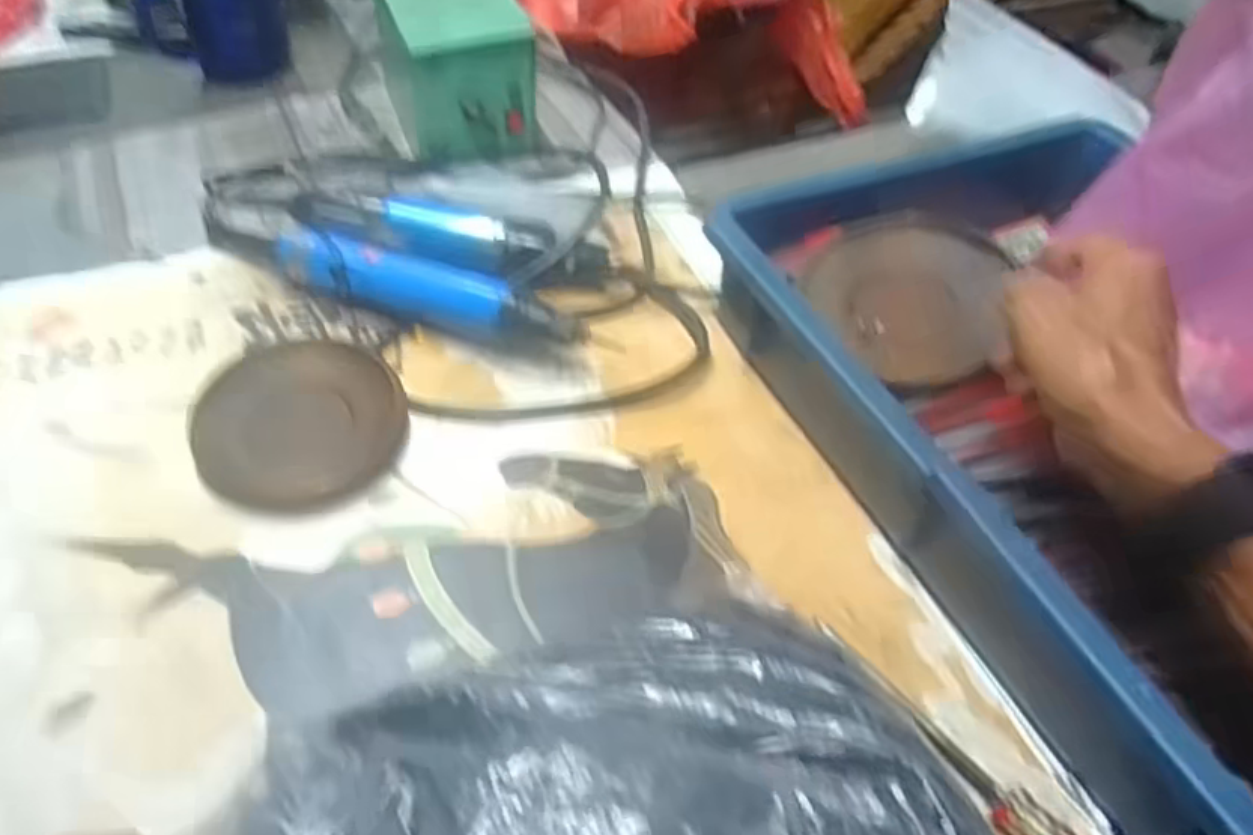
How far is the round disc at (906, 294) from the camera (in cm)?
48.5
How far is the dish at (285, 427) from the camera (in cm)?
49.3
